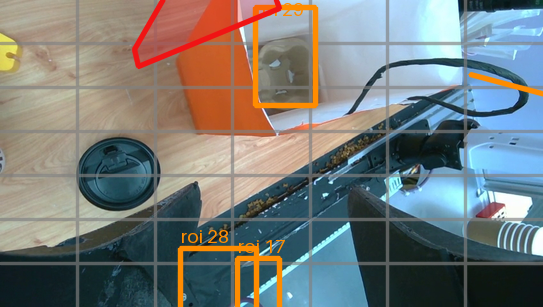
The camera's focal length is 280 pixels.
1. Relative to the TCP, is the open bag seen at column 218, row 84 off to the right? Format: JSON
{"result": false}
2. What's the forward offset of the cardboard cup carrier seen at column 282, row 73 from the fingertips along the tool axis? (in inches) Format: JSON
{"result_in": 12.3}
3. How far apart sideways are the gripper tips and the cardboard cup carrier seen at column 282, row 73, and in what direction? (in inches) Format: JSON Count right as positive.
{"right_in": 0.4}
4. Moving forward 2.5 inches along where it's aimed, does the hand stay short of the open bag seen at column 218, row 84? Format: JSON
{"result": true}
